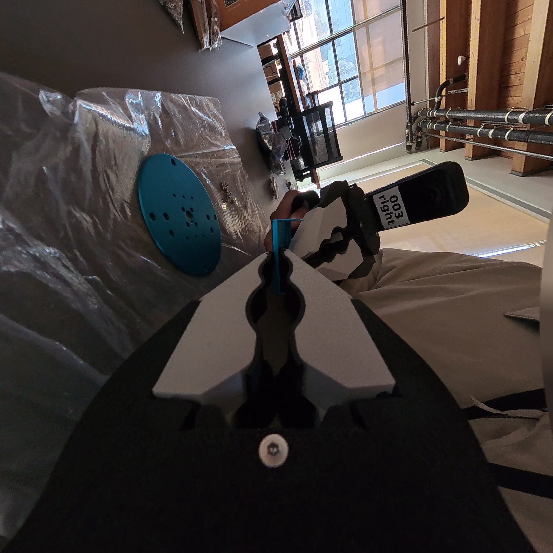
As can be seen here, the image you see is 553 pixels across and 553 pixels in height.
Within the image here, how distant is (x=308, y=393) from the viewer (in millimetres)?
72

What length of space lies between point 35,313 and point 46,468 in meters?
0.04

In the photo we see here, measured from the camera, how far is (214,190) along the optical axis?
0.22 metres

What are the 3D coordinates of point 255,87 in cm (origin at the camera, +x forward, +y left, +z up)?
(47.1, 3.9, 35.5)

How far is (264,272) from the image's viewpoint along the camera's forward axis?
117 millimetres

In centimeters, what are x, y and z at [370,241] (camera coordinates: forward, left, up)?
(24.7, -9.3, 3.5)

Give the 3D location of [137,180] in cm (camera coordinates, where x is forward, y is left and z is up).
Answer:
(13.2, 7.3, 5.0)

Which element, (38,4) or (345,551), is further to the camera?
(38,4)

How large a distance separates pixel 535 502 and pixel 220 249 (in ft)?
0.98

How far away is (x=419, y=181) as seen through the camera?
222 mm

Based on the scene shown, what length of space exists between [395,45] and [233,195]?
6.86m

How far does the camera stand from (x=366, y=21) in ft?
15.60

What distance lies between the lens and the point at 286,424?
0.753 ft

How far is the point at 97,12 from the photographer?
0.423ft

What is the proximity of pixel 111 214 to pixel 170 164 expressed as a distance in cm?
6.6

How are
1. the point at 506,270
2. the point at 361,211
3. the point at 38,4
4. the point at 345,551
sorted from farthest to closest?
the point at 506,270
the point at 361,211
the point at 38,4
the point at 345,551

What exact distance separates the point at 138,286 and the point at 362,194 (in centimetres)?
22.5

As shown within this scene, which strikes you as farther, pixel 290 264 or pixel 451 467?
pixel 290 264

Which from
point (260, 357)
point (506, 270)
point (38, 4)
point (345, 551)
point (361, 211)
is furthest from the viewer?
point (506, 270)

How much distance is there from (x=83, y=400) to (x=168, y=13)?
0.922 ft

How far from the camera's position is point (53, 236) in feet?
0.29

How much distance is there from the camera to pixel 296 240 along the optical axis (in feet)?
0.57

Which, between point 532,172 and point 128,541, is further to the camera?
point 532,172
